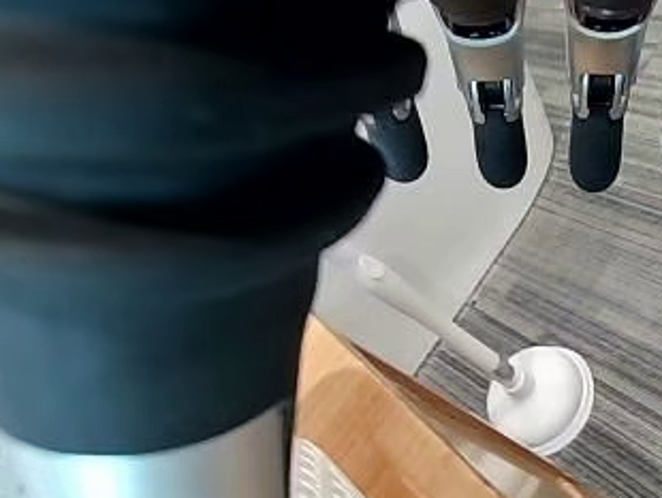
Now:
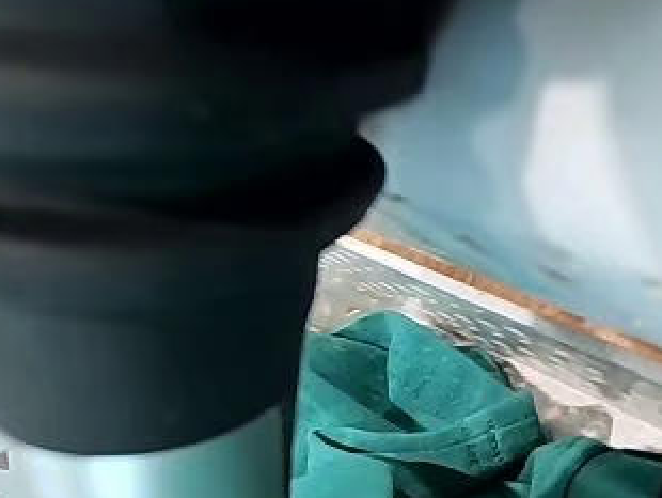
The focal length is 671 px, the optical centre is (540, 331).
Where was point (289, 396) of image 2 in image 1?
on the gripper
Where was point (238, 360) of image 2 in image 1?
on the gripper
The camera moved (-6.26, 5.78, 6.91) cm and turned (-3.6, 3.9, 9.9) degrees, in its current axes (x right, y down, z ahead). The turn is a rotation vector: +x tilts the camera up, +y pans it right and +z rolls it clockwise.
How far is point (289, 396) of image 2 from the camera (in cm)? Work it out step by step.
Same point in image 1: it moves with the camera, so can't triangulate
Depth ≈ 7.5 cm
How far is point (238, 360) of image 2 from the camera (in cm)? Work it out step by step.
Same point in image 1: it moves with the camera, so can't triangulate
Depth ≈ 6.2 cm
